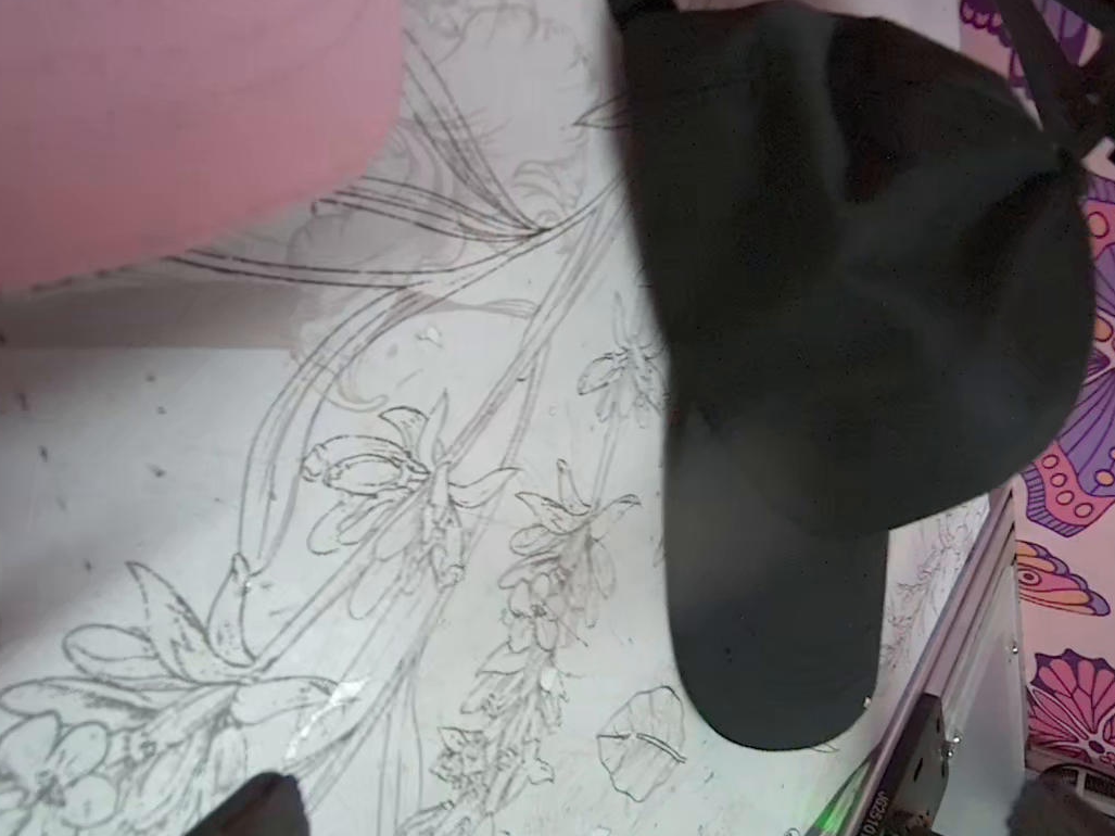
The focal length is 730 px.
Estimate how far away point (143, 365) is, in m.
0.119
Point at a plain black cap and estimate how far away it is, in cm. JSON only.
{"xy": [852, 186], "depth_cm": 17.7}
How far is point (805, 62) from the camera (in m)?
0.179
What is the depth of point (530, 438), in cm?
18.4
